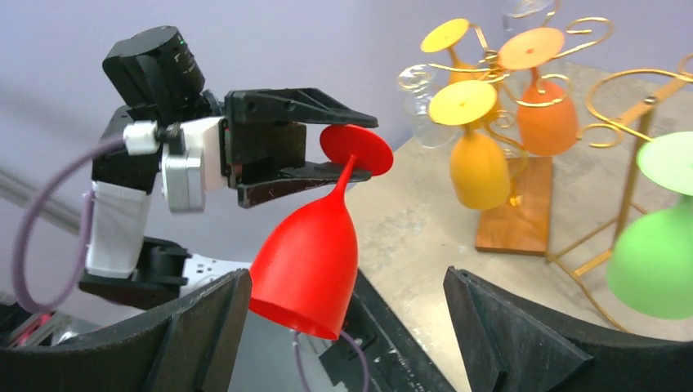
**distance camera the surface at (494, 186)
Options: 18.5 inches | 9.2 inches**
18.5 inches

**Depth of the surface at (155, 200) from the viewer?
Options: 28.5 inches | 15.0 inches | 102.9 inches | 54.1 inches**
28.5 inches

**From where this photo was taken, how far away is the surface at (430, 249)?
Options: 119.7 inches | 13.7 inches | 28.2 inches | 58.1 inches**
28.2 inches

